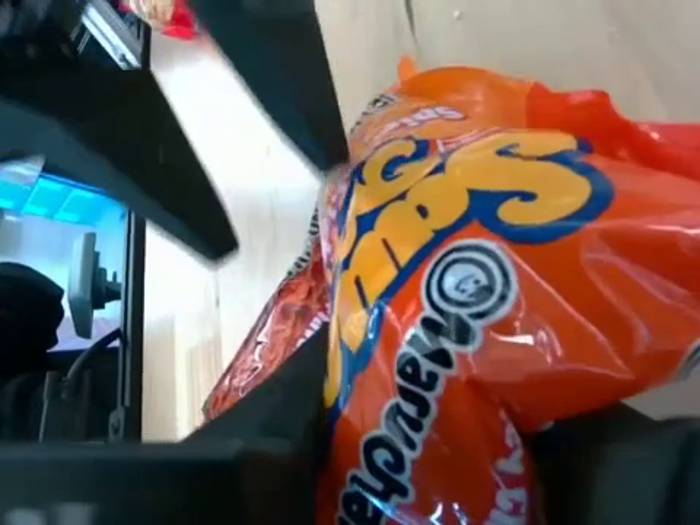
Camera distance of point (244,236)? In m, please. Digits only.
0.217

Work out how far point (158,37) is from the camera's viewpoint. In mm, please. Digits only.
373

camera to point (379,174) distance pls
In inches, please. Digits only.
3.0

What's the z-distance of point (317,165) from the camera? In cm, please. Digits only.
10.4

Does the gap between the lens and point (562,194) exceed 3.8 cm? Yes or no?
Yes.

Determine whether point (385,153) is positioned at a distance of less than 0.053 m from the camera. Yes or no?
No.

